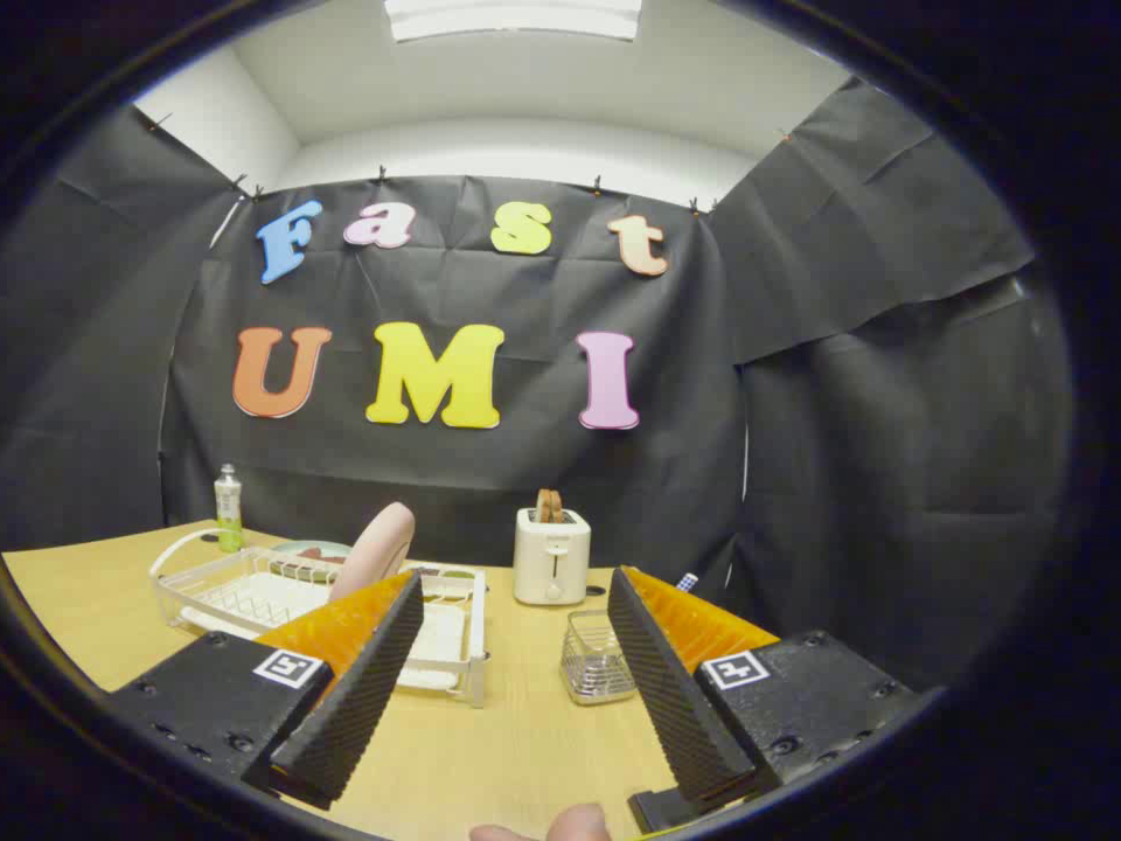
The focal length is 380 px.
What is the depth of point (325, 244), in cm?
91.1
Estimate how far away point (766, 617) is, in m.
0.70
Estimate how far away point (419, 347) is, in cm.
95.1
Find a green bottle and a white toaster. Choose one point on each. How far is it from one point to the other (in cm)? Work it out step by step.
Green bottle: at (229, 508), depth ≈ 58.4 cm
White toaster: at (551, 556), depth ≈ 57.1 cm
Offset in the image plane ≈ 65.5 cm
Depth offset = 58.4 − 57.1 = 1.3 cm
Total distance = √(offset in the image plane² + depth offset²) = √(65.5² + 1.3²) = 65.5 cm
